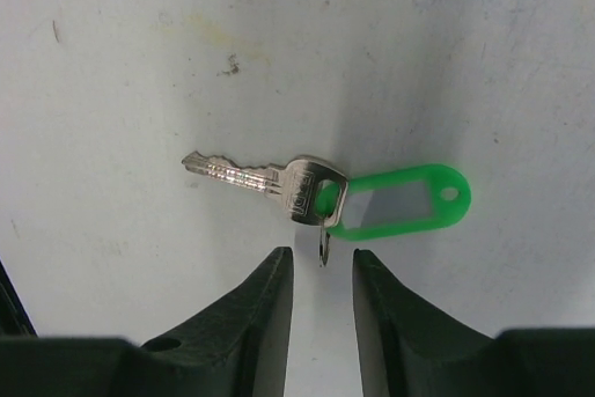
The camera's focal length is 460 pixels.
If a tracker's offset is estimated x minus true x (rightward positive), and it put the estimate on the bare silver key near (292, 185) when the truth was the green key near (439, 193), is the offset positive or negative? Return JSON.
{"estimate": "negative"}
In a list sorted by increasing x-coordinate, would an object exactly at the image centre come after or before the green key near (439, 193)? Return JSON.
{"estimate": "before"}
